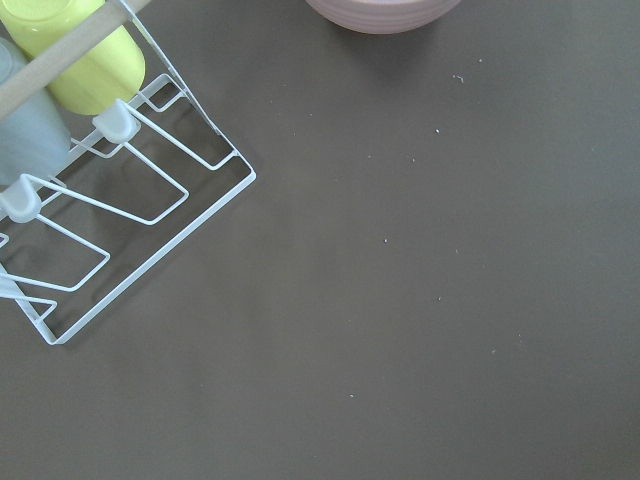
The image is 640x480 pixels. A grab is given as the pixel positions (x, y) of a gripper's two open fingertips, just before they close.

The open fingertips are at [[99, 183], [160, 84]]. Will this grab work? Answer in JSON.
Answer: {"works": true}

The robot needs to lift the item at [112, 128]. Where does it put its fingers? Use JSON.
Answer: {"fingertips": [[84, 143], [181, 117]]}

